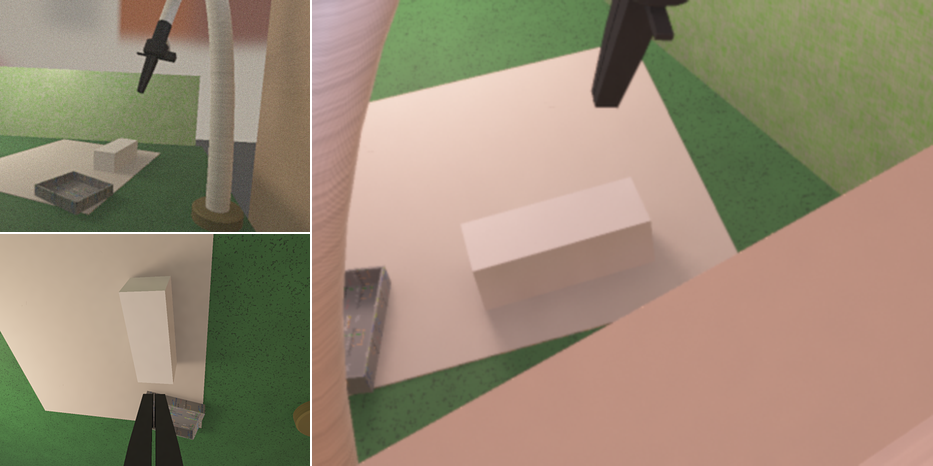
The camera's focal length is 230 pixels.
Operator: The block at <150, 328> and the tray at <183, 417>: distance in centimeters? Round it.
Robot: 27 cm
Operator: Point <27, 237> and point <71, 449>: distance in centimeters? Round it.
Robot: 61 cm
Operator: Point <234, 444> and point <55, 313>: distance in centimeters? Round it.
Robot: 48 cm
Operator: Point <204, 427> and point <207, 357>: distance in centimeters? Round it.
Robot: 20 cm
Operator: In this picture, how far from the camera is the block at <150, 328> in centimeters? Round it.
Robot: 32 cm
